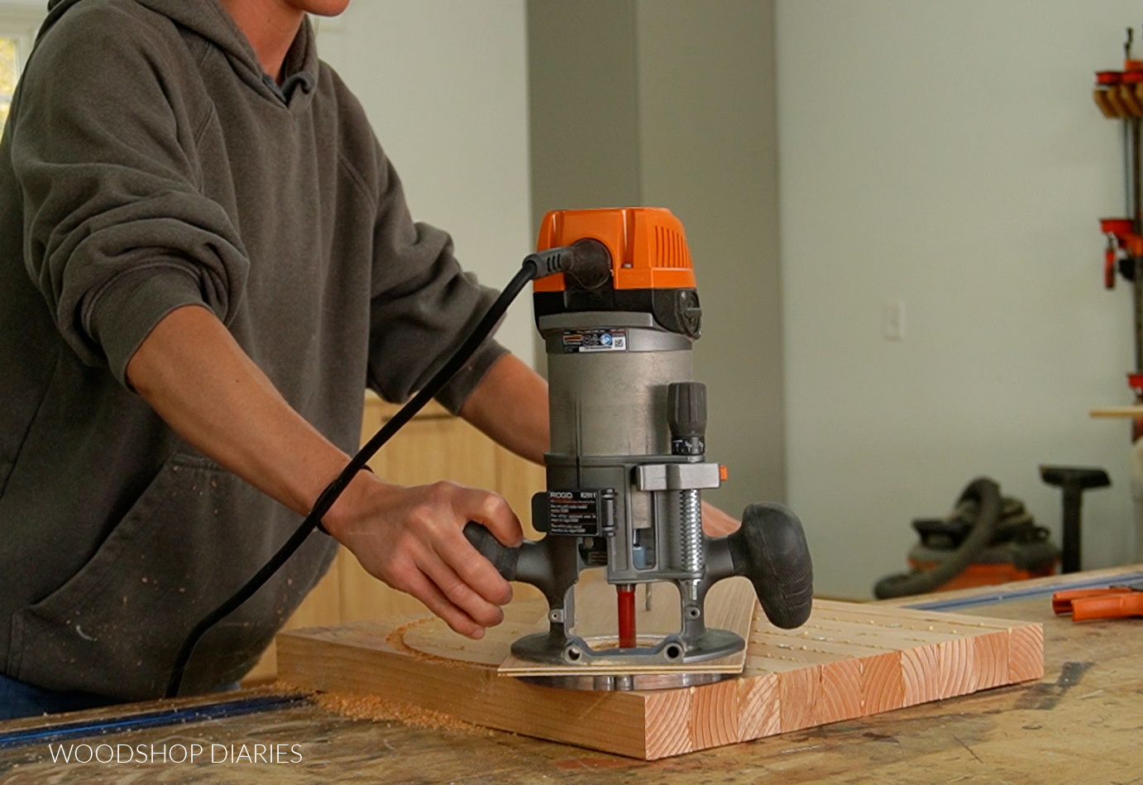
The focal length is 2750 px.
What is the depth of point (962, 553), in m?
4.906
